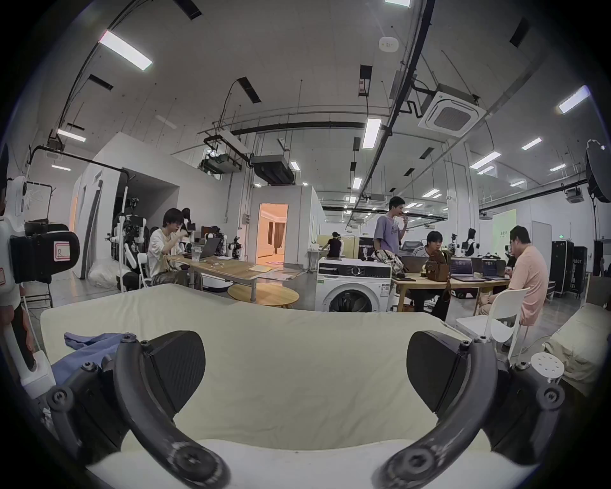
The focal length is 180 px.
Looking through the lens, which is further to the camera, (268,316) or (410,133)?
(410,133)

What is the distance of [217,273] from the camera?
121.3 centimetres

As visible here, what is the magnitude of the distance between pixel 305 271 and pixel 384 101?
19.598 feet

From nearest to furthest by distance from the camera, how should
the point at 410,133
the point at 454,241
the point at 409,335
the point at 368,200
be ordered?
the point at 409,335
the point at 454,241
the point at 410,133
the point at 368,200

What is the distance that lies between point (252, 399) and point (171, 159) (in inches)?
217.26

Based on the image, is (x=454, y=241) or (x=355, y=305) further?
(x=454, y=241)

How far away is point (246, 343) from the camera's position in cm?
61.4

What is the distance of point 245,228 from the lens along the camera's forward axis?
6361 mm

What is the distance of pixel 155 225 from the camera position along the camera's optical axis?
4.13 metres

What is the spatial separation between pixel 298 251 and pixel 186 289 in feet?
17.40

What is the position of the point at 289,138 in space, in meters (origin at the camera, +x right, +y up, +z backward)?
(-0.628, 4.220, -6.425)

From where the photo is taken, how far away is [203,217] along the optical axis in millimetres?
5106

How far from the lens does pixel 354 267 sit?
133.5cm

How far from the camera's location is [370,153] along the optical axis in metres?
6.98

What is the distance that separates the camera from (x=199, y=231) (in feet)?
16.23

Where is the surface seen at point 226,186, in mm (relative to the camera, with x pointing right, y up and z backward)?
(-2885, 2122, -5966)

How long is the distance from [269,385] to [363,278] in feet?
3.51

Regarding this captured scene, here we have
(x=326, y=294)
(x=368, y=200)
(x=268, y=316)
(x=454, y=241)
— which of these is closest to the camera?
(x=268, y=316)

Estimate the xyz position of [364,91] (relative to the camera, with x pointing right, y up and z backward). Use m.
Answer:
(1.628, 4.211, -3.612)

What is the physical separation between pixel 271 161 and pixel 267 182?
182.5cm

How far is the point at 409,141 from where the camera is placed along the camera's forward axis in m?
5.46

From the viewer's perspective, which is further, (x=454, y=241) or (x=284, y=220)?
(x=284, y=220)

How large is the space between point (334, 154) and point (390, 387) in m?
8.38
